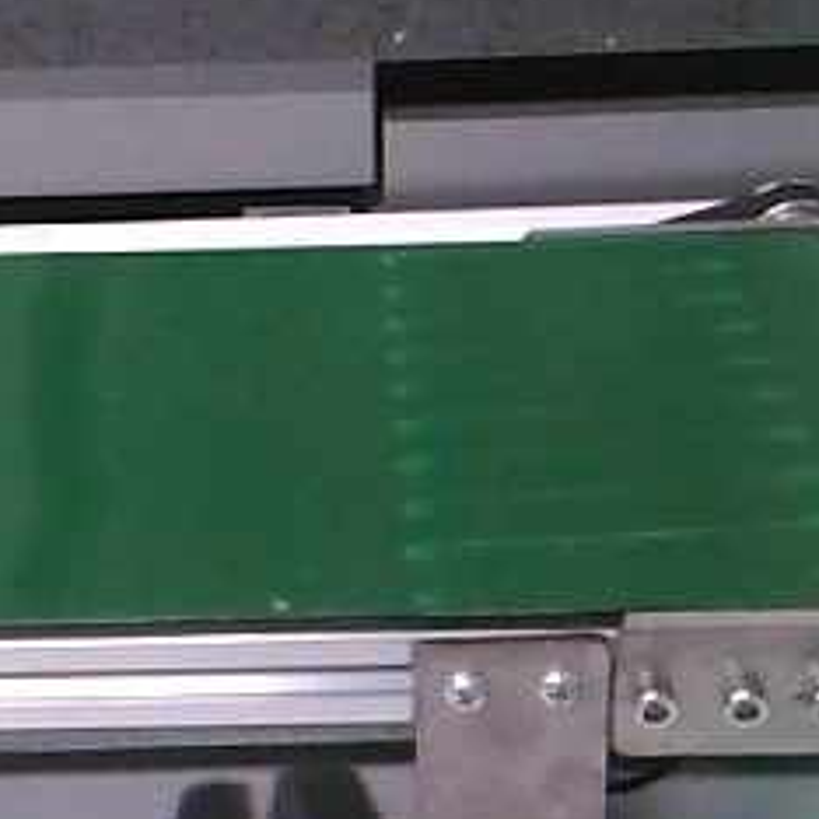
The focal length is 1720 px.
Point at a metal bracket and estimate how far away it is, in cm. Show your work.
Position in the image: (512, 712)
Edges: (418, 784), (603, 784)
Apparent size = 603 - 418 = 185 px
Actual size ≈ 3.2 cm
Distance = focal length × actual size / apparent size = 1720 × 3.2 / 185 = 29.8 cm
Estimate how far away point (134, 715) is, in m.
0.30
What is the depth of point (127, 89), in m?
0.58
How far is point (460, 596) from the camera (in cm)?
29.5
